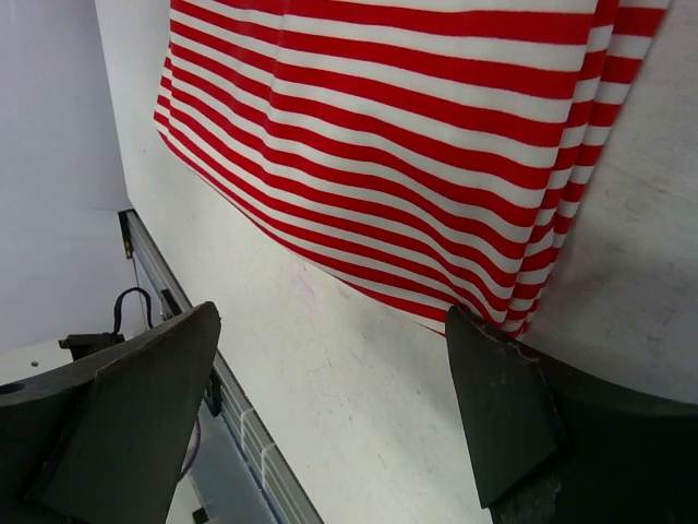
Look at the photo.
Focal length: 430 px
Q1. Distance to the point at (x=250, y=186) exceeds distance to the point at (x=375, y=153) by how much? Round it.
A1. Subtracting the depth of the point at (x=375, y=153) from that of the point at (x=250, y=186) gives 5 cm.

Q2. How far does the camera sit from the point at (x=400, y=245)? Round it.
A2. The distance from the camera to the point at (x=400, y=245) is 14 cm.

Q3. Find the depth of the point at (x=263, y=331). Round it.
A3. The point at (x=263, y=331) sits 33 cm from the camera.

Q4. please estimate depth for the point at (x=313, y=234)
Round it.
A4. The image puts the point at (x=313, y=234) at a depth of 16 cm.

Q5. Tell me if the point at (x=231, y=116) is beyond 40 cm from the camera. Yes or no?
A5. No

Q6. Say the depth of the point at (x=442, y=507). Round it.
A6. The range from the camera to the point at (x=442, y=507) is 19 cm.

